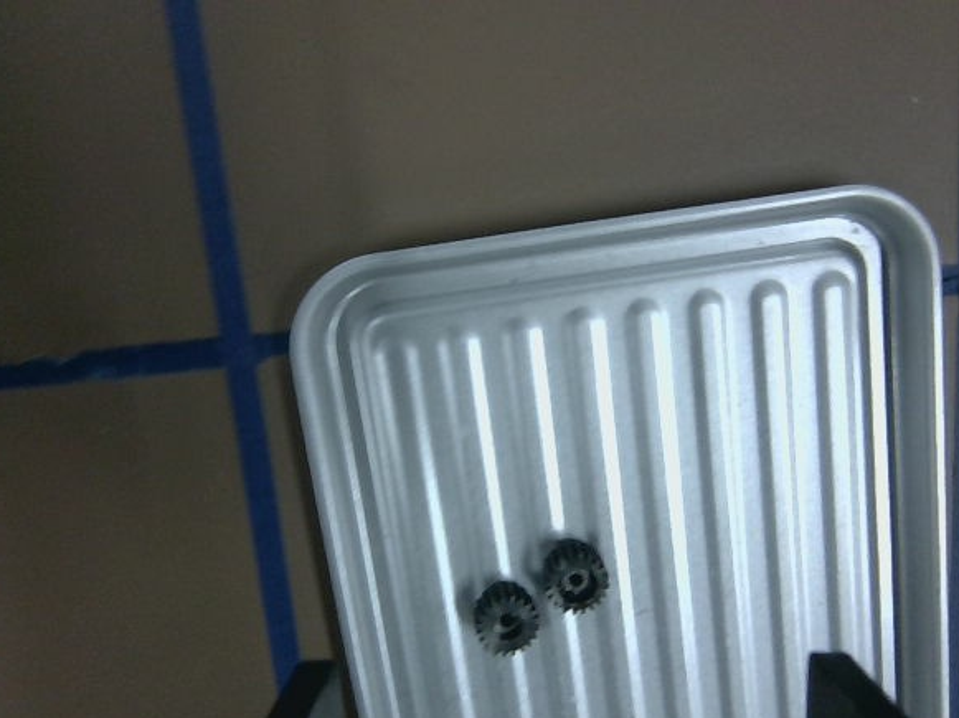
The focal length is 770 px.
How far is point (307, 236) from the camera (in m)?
0.241
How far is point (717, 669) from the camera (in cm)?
27.8
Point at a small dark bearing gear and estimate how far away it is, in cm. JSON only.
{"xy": [505, 614], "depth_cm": 26.2}
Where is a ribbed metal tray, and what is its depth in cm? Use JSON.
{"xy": [697, 392], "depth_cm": 25.6}
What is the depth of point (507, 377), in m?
0.252
